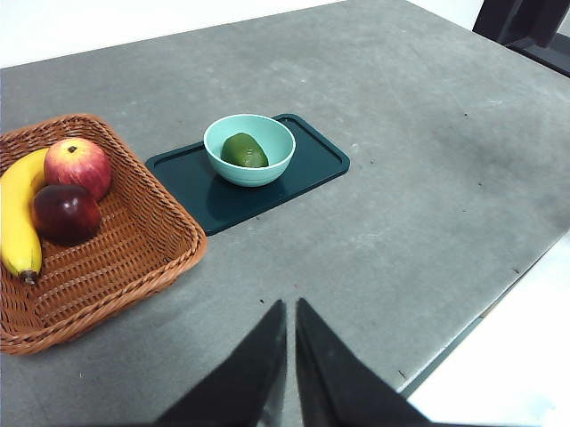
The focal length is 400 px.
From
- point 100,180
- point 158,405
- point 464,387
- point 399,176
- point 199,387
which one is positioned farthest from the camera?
point 399,176

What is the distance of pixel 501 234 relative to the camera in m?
0.550

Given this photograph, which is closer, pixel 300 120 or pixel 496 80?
pixel 300 120

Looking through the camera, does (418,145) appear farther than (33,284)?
Yes

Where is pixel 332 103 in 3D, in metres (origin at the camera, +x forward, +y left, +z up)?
(0.726, -0.074, 0.198)

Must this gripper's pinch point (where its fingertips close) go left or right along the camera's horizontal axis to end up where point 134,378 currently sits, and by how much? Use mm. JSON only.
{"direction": "left", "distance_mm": 144}

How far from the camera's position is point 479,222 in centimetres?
56.0

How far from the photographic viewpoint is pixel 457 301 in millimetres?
466

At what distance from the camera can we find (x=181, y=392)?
1.197 feet

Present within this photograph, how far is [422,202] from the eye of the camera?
22.69 inches

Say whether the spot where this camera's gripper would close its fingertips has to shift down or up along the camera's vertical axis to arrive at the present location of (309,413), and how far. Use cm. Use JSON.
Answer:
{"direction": "down", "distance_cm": 1.9}

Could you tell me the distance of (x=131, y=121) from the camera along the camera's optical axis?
623 millimetres

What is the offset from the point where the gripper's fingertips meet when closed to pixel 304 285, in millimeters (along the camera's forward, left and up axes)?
(334, -13, -51)

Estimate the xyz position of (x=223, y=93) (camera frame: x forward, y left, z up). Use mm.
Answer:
(706, 119, 210)

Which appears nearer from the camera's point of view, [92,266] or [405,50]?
[92,266]

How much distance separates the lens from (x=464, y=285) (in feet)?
1.588

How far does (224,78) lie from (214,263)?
1.357 ft

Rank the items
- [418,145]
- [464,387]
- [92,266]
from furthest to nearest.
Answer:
[418,145], [92,266], [464,387]

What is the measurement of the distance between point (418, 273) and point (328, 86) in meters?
0.425

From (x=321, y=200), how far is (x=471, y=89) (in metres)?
0.476

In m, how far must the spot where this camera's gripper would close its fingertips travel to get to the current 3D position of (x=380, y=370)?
0.316

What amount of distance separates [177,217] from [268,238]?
0.121 m

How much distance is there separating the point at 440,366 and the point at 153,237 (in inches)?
13.19

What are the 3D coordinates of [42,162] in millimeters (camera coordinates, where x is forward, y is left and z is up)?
(467, 286, 59)

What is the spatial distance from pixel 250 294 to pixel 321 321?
34.6 cm

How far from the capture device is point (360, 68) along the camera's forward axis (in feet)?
2.710

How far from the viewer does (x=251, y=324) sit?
1.372ft
